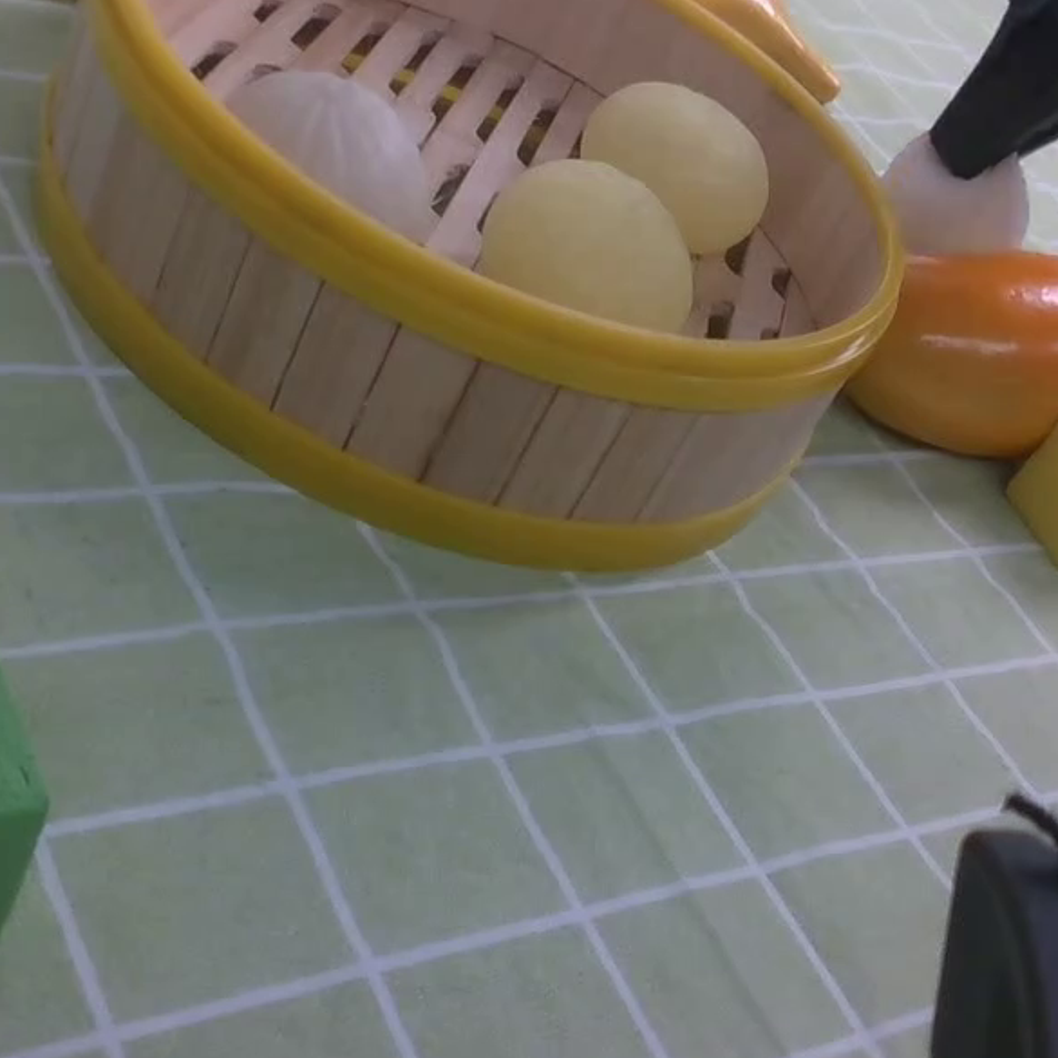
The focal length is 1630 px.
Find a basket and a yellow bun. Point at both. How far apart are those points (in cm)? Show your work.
Basket: pixel (539, 436), depth ≈ 35.0 cm
Yellow bun: pixel (581, 237), depth ≈ 37.7 cm
Gap across the image ≈ 4.9 cm
Depth gap = 37.7 - 35.0 = 2.7 cm
Distance = √(gap across the image² + depth gap²) = √(4.9² + 2.7²) = 5.6 cm
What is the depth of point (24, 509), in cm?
32.5
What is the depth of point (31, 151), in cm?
41.2
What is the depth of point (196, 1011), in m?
0.264
